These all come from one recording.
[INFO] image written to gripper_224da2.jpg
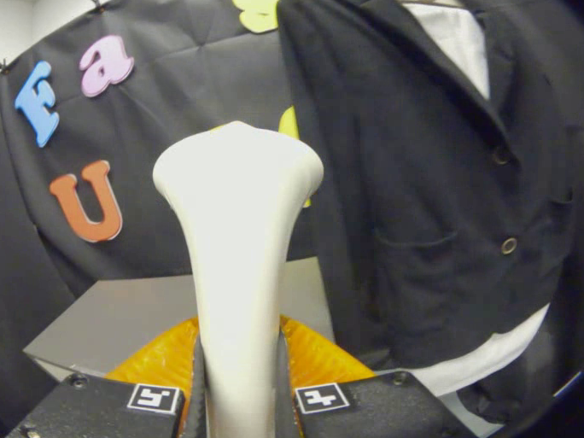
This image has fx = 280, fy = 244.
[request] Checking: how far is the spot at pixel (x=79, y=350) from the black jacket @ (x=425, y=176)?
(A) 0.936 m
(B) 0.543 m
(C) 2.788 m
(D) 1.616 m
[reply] B
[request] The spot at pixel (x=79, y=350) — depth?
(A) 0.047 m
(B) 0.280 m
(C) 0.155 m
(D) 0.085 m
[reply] B
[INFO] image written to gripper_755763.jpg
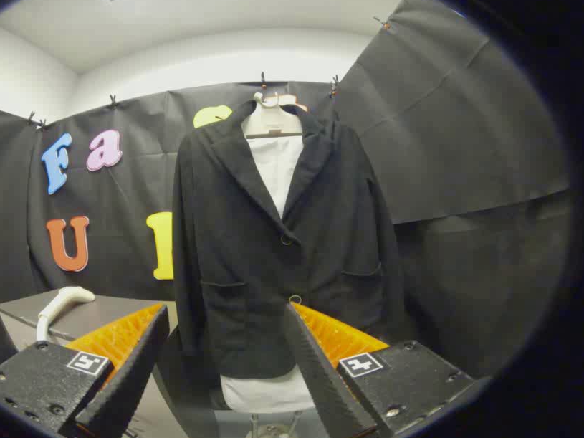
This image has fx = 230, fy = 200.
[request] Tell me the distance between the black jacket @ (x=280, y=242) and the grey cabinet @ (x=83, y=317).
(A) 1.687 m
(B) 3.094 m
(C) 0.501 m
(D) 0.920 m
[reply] C
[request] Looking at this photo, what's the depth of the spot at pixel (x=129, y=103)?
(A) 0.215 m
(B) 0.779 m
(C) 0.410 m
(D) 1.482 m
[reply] B
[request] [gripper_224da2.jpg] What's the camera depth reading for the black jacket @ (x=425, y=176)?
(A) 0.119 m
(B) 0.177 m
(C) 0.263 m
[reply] C
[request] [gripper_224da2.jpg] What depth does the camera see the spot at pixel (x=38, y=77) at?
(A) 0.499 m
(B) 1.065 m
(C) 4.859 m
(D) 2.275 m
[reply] A
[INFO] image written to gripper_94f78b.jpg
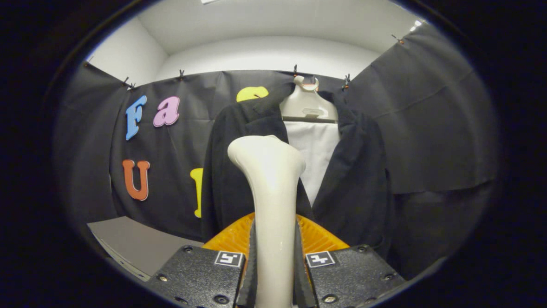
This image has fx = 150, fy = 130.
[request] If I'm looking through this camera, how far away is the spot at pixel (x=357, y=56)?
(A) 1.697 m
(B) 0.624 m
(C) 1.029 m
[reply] C
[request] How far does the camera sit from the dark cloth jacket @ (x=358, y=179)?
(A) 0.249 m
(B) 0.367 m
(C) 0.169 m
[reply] A
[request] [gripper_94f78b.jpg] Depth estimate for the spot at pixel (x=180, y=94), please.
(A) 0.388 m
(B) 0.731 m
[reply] B
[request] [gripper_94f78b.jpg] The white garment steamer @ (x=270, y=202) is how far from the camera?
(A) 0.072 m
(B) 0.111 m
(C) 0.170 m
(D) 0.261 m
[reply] B
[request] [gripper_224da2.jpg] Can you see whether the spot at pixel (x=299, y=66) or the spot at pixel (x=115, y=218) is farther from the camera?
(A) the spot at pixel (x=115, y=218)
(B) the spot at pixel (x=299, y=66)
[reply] A
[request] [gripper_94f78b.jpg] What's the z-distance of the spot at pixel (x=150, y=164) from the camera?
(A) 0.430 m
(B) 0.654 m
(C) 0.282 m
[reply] B
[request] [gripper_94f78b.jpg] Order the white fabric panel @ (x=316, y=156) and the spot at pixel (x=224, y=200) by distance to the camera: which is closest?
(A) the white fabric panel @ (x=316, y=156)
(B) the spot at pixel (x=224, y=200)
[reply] B
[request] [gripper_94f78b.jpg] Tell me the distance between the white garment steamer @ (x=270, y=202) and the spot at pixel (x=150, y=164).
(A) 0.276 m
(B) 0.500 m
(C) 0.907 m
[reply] C
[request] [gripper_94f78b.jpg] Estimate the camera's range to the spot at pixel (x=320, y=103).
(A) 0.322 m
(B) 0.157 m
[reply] A
